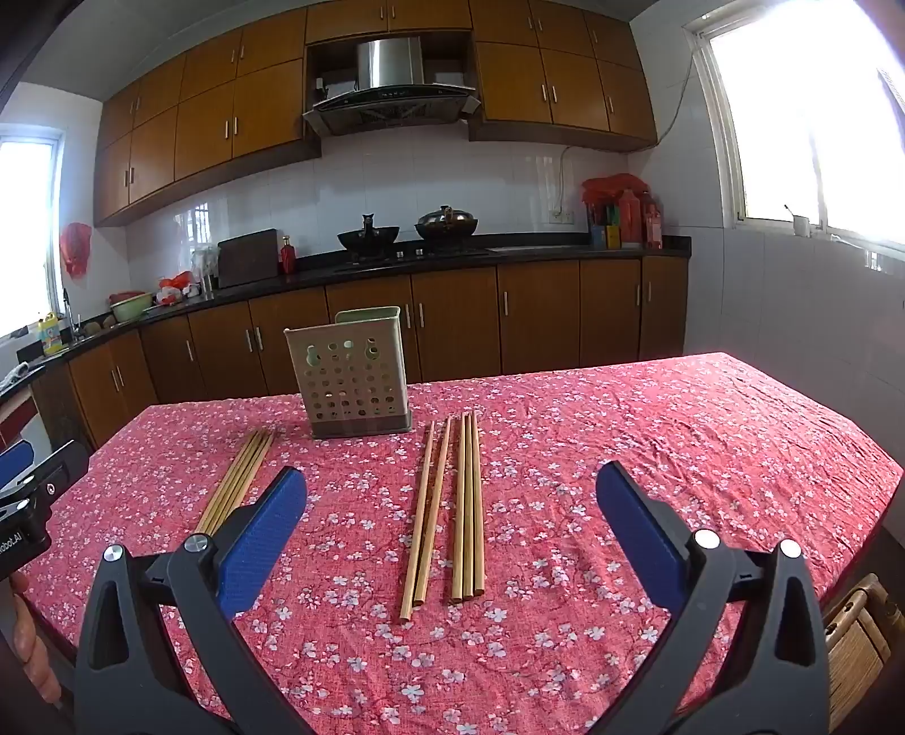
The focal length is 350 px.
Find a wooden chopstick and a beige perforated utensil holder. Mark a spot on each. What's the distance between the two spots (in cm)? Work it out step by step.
Wooden chopstick: pixel (429, 448), depth ≈ 38.2 cm
Beige perforated utensil holder: pixel (350, 368), depth ≈ 39.4 cm
Gap in the image plane ≈ 12.7 cm
Depth gap = 39.4 - 38.2 = 1.2 cm
Distance = √(gap in the image plane² + depth gap²) = √(12.7² + 1.2²) = 12.8 cm
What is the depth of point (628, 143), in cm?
168.3
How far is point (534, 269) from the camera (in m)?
1.55
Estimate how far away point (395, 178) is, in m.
1.85
